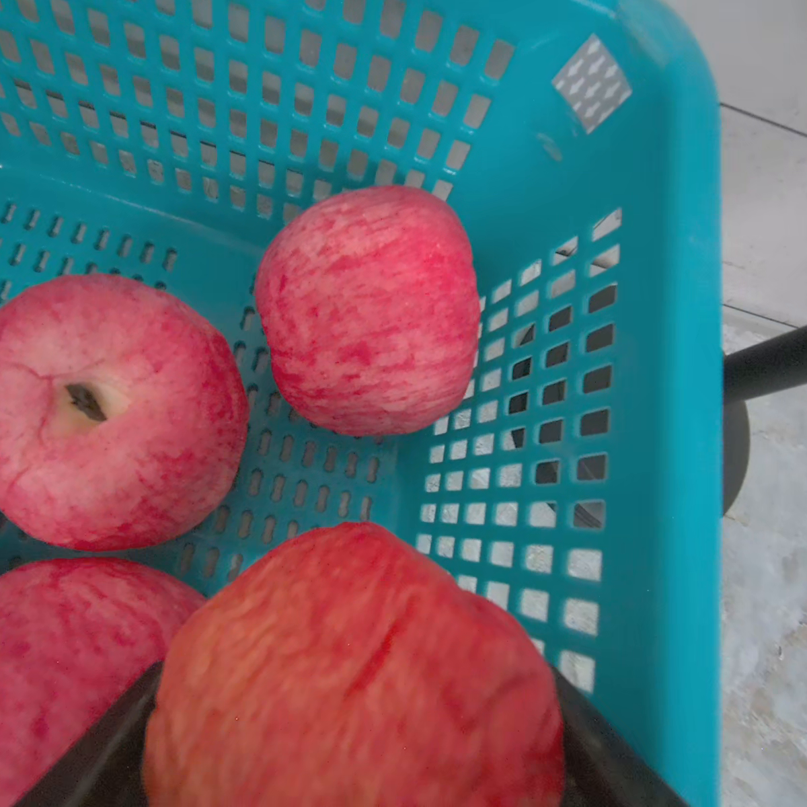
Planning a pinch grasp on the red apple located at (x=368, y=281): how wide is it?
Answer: 6.2 centimetres
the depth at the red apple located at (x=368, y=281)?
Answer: 11.9 centimetres
